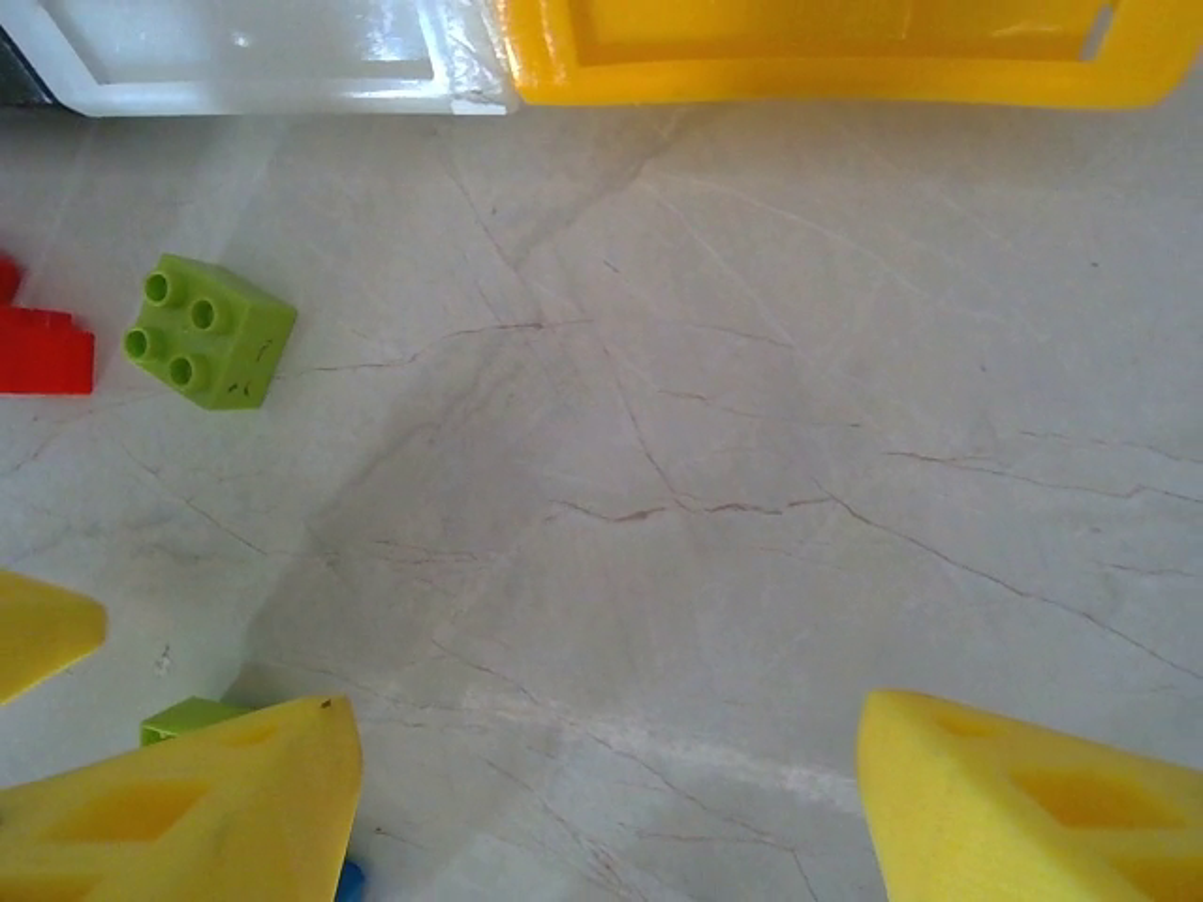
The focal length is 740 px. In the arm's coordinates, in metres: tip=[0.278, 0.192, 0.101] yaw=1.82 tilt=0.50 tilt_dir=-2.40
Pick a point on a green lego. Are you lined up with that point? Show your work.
Green lego: pixel (209, 333)
Spot straight below the gripper: (695, 588)
Error right in the picture: about -0.119 m
Error up in the picture: about 0.063 m
Picture right, in the arm's axes = (cos(yaw), sin(yaw)) = (cos(1.82), sin(1.82)) = (-0.247, 0.969)
Picture up, in the arm's axes = (-sin(yaw), cos(yaw)) = (-0.969, -0.247)
Move = error right * picture right + error up * picture up = -0.119 * (-0.247, 0.969) + 0.063 * (-0.969, -0.247) = (-0.032, -0.131) m
Target = tip + move = (0.278, 0.192) + (-0.032, -0.131) = (0.246, 0.061) m
Length of the move = sqrt((-0.032)^2 + (-0.131)^2) = 0.135 m
Lined up (within 0.02 m)? 0.135 >= 0.02, so no
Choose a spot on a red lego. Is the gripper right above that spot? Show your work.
Red lego: pixel (42, 346)
Spot straight below the gripper: (695, 588)
Error right in the picture: about -0.187 m
Error up in the picture: about 0.064 m
Picture right, in the arm's axes = (cos(yaw), sin(yaw)) = (cos(1.82), sin(1.82)) = (-0.247, 0.969)
Picture up, in the arm's axes = (-sin(yaw), cos(yaw)) = (-0.969, -0.247)
Move = error right * picture right + error up * picture up = -0.187 * (-0.247, 0.969) + 0.064 * (-0.969, -0.247) = (-0.016, -0.197) m
Target = tip + move = (0.278, 0.192) + (-0.016, -0.197) = (0.262, -0.005) m
Length of the move = sqrt((-0.016)^2 + (-0.197)^2) = 0.198 m
Lined up (within 0.02 m)? 0.198 >= 0.02, so no
